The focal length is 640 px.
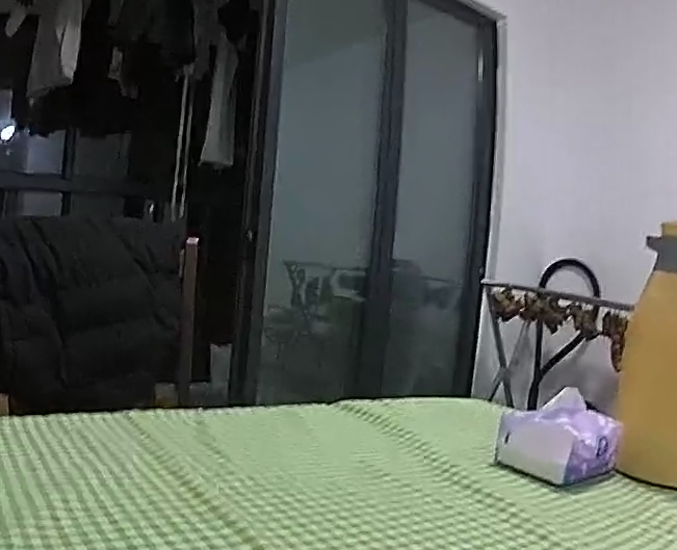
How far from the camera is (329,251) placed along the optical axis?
2545mm

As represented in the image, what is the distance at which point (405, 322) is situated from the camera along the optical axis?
280.6 cm

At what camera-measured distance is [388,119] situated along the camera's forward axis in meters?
2.67

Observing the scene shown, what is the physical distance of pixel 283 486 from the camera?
1.712 feet

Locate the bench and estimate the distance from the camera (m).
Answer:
(234,507), 0.457 m

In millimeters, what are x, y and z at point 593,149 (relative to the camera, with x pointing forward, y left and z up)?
(3001, -1276, 674)

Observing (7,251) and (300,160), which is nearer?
(7,251)

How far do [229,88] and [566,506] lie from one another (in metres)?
3.02

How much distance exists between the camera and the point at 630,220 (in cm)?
281.9

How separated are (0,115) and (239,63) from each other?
1.33 meters

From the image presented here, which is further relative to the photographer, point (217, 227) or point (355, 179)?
point (217, 227)

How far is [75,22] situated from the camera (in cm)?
279.3

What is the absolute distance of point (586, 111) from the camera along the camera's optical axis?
3.05 m

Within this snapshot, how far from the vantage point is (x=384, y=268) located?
8.826 ft

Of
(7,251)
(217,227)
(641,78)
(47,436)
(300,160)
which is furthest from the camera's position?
(217,227)

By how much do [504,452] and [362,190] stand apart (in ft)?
6.69

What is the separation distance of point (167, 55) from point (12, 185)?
3.930 feet

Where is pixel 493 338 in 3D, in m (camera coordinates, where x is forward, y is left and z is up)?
(3.045, -0.754, -0.282)
